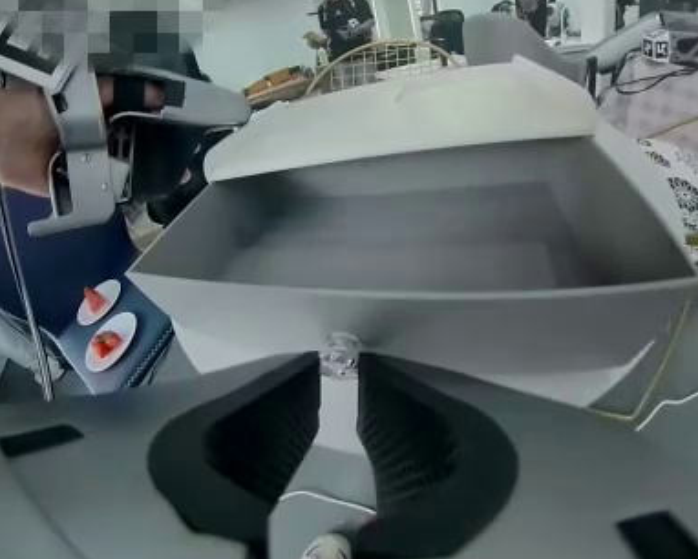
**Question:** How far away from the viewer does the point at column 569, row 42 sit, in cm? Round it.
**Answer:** 137 centimetres

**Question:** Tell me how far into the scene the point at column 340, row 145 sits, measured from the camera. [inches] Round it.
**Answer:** 5 inches

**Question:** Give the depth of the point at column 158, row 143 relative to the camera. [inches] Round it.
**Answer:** 7 inches

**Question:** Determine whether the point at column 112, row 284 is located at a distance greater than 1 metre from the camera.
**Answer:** No

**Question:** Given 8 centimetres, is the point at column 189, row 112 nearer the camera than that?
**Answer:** No

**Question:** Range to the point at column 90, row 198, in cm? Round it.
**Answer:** 13 centimetres

